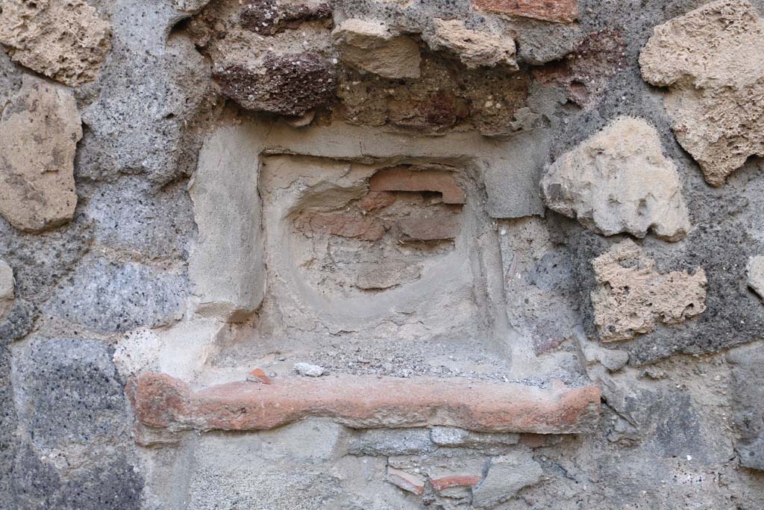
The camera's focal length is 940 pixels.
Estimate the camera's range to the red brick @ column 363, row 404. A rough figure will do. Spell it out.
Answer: ninety-six centimetres
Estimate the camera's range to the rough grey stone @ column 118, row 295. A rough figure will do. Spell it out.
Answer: ninety-eight centimetres
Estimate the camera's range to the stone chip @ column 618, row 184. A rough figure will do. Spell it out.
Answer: ninety-four centimetres
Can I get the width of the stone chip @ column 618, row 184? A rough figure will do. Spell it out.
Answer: fourteen centimetres
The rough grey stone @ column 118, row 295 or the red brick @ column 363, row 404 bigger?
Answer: the red brick
